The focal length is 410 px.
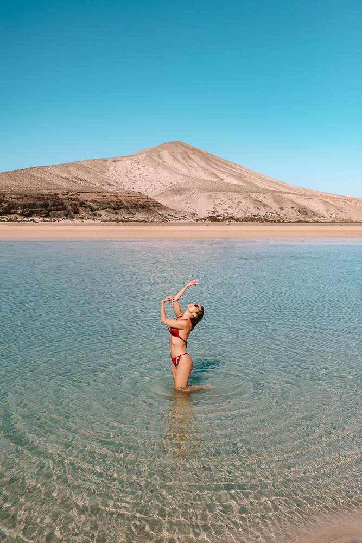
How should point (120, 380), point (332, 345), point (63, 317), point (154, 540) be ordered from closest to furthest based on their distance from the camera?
1. point (154, 540)
2. point (120, 380)
3. point (332, 345)
4. point (63, 317)

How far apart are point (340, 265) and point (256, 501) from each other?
17.6 m

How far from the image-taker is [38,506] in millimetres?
3543

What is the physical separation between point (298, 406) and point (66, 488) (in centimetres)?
309

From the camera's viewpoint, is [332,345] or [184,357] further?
[332,345]

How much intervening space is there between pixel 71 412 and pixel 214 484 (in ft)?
7.17

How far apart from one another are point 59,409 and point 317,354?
4.54 metres

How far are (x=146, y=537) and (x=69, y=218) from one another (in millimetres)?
69832

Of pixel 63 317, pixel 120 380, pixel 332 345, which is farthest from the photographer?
pixel 63 317

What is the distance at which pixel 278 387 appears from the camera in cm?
598

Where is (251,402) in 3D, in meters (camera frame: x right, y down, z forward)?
(0.94, 1.77, 5.48)

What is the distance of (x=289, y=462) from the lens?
4156 mm

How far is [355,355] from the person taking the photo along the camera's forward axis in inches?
287

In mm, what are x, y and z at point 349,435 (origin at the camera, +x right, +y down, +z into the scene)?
(1944, 1891, 4699)

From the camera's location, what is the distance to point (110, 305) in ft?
35.4

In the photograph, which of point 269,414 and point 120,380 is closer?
point 269,414

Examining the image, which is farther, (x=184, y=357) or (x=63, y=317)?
(x=63, y=317)

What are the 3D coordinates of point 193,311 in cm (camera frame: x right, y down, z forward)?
(16, 51, 515)

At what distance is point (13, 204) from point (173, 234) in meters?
37.9

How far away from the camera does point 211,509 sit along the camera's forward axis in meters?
3.53

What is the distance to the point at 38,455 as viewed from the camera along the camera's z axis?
4.23 metres

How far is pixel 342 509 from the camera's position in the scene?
3.55 metres

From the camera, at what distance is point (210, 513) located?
3479 mm
